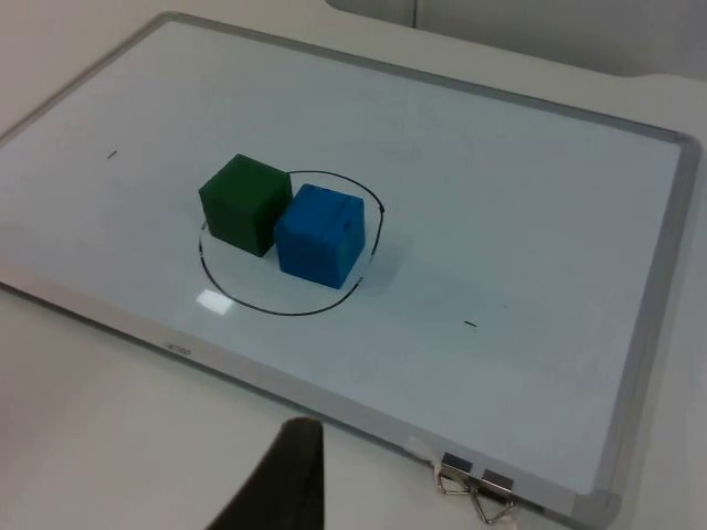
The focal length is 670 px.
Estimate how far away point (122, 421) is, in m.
0.435
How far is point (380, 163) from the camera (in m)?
0.591
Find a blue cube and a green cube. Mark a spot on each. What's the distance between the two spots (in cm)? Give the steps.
Blue cube: at (320, 232), depth ≈ 46.2 cm
Green cube: at (246, 195), depth ≈ 49.4 cm
Gap in the image plane ≈ 6.3 cm
Depth gap = 49.4 - 46.2 = 3.2 cm
Straight-line distance = sqrt(gap in the image plane^2 + depth gap^2) = sqrt(6.3^2 + 3.2^2) = 7.1 cm
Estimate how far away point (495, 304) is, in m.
0.485
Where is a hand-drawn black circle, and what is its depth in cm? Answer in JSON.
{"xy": [381, 209], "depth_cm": 55.3}
